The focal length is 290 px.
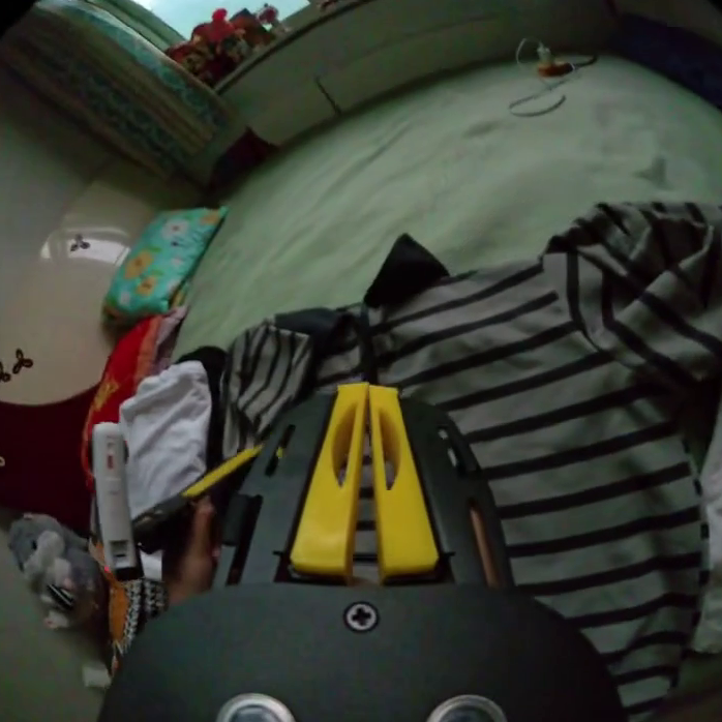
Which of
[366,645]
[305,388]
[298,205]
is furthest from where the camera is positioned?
[298,205]

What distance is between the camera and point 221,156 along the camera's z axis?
1.255m

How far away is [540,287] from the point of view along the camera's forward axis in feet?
0.843

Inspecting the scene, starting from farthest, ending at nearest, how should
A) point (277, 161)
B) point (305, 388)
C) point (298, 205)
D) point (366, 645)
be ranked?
point (277, 161) → point (298, 205) → point (305, 388) → point (366, 645)

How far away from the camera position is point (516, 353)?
250 millimetres

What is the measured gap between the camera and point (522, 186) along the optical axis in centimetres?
35.1

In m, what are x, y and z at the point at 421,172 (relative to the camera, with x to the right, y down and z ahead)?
(0.114, -0.374, 0.502)

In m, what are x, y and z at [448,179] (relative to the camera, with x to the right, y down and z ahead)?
(0.149, -0.324, 0.448)

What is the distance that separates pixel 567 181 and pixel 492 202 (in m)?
0.123

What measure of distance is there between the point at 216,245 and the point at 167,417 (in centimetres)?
78.0

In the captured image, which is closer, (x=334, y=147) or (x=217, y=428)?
(x=217, y=428)

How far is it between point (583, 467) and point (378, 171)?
2.216 ft

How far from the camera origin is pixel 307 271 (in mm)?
524

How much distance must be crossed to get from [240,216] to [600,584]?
1.276 meters

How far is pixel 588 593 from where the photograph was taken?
0.136m

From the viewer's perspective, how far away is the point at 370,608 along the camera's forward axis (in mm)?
41

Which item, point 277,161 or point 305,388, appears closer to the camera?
point 305,388

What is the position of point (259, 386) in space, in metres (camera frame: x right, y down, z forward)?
(-0.150, 0.035, 0.411)

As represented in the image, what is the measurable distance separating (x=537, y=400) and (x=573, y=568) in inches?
5.85

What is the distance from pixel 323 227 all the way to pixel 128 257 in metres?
0.926

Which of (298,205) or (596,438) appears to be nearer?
(596,438)

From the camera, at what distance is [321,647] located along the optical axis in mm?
35

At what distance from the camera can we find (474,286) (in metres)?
0.305
